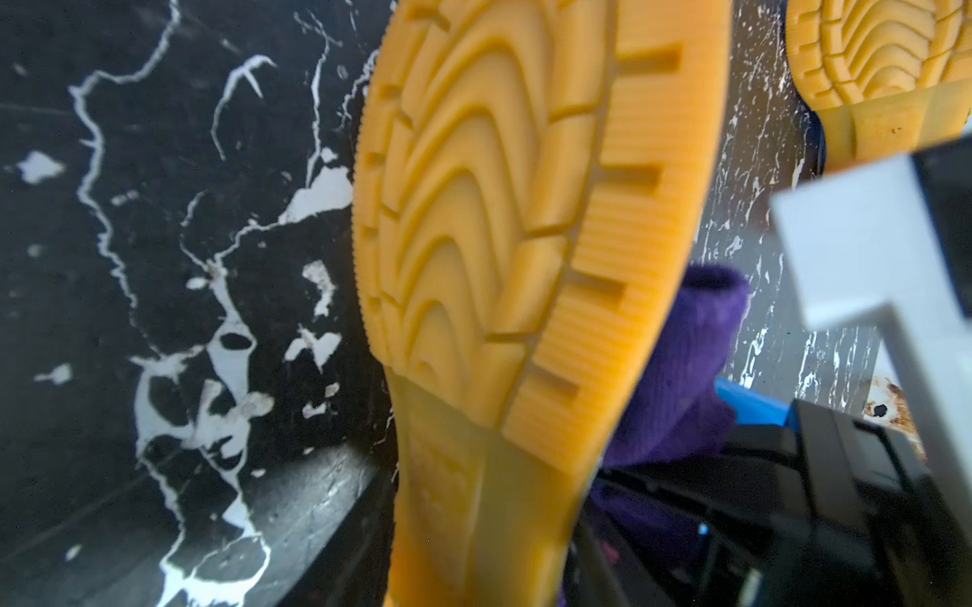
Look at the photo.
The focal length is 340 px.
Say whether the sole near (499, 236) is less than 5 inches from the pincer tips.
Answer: yes
